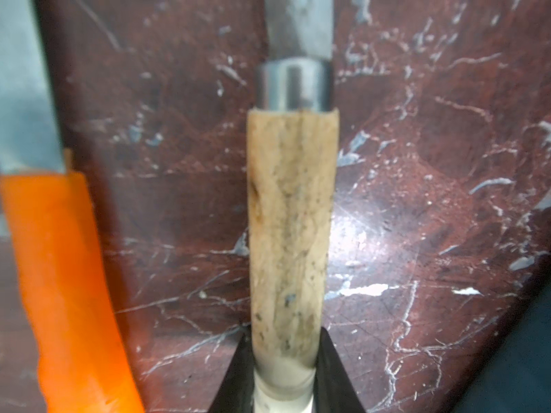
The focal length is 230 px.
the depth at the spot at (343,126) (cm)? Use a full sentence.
By my estimate, the spot at (343,126) is 7 centimetres from the camera.

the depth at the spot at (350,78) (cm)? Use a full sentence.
By my estimate, the spot at (350,78) is 6 centimetres from the camera.

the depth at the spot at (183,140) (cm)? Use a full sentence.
By my estimate, the spot at (183,140) is 6 centimetres from the camera.

